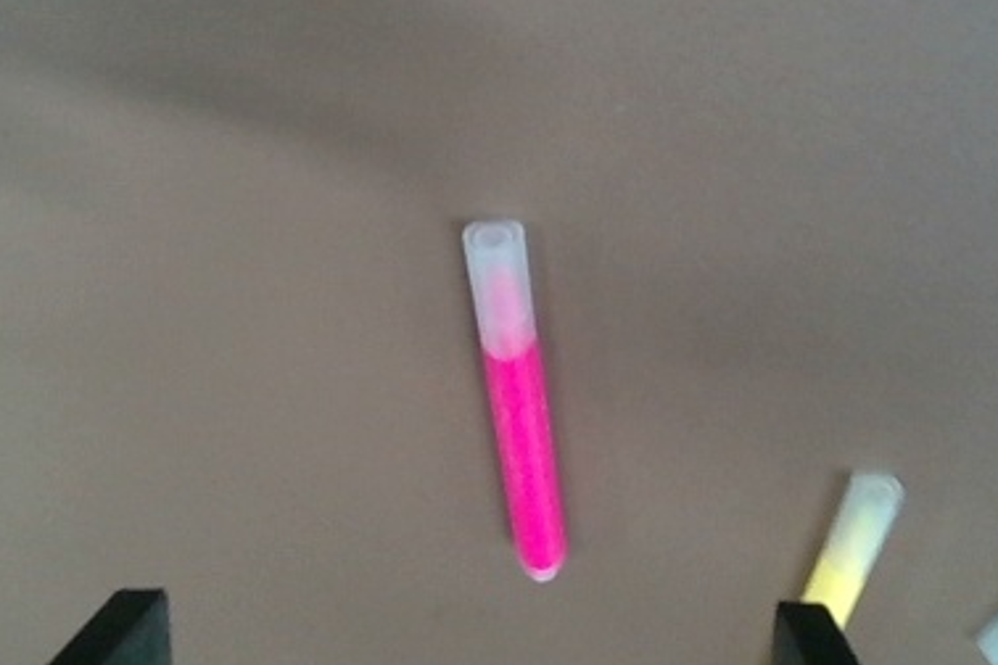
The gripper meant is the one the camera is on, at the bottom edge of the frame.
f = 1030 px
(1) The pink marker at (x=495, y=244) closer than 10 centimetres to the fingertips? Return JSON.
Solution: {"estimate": false}
